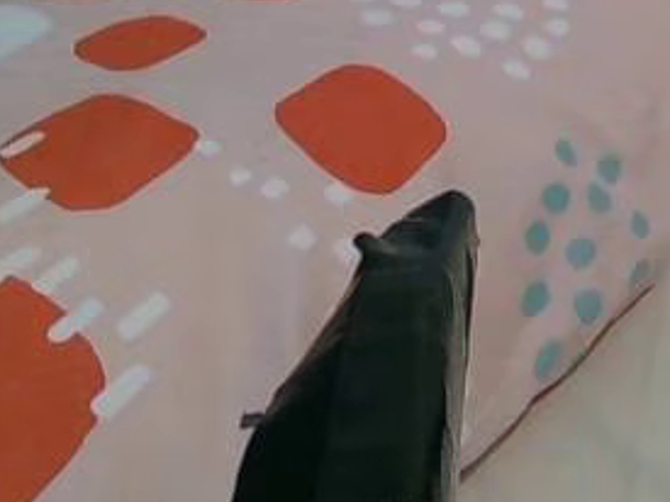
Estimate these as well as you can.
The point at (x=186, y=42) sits 0.386 meters from the camera.
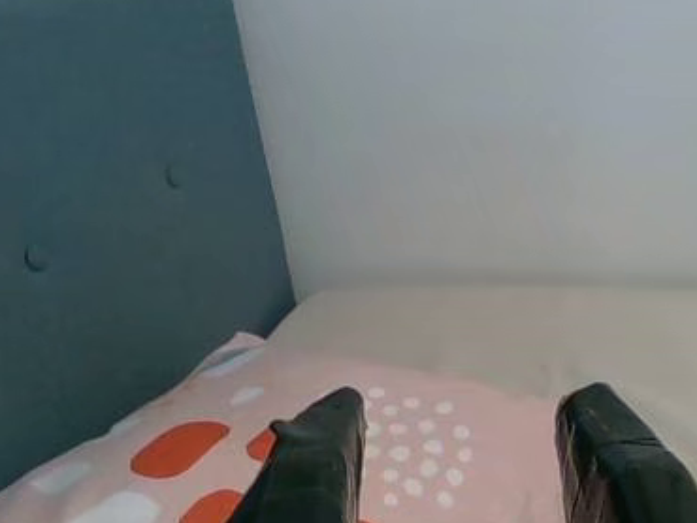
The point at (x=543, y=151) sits 0.890 meters from the camera.
